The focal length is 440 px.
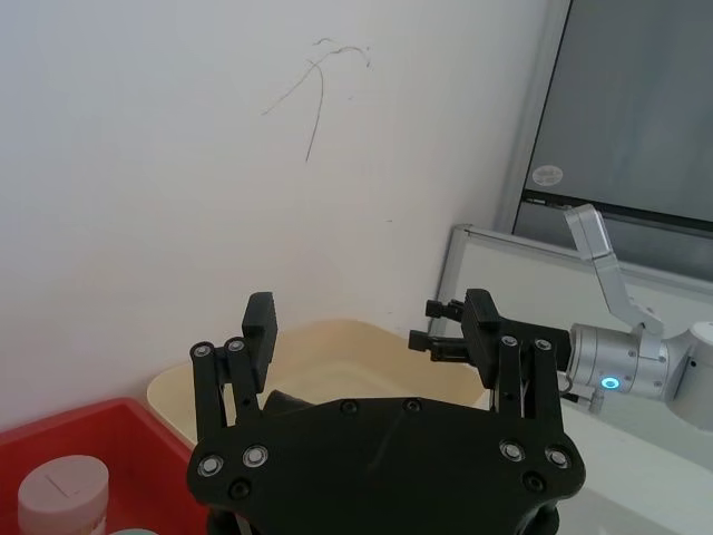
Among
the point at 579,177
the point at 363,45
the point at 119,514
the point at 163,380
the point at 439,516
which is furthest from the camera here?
the point at 579,177

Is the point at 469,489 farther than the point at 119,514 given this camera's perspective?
No

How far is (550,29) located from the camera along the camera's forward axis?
1.02 meters

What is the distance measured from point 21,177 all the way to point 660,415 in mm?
898

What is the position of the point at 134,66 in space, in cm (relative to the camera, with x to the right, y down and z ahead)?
(-17.8, -16.3, 34.9)

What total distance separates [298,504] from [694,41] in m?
1.14

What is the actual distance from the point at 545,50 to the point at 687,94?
0.32 m

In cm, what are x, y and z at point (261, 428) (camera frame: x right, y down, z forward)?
(-2.5, 4.2, 11.5)

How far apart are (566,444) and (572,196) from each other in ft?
3.23

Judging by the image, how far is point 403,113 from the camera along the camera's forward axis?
0.66m

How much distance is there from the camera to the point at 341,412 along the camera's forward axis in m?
0.12

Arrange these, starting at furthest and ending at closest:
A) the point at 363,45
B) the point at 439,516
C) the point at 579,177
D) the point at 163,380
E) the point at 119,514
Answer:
1. the point at 579,177
2. the point at 363,45
3. the point at 163,380
4. the point at 119,514
5. the point at 439,516

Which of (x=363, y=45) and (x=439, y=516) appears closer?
(x=439, y=516)

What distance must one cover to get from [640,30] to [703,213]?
41.3cm

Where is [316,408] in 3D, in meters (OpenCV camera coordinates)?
(-0.011, 0.038, 0.120)

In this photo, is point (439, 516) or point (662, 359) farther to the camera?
point (662, 359)

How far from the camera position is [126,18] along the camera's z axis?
334 millimetres

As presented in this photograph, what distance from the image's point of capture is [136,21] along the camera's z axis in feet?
1.12

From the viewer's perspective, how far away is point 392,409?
119 millimetres

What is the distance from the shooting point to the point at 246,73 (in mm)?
431

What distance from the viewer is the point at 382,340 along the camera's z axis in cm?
73.0

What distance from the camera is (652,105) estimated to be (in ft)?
2.92

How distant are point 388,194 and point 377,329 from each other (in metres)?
0.23
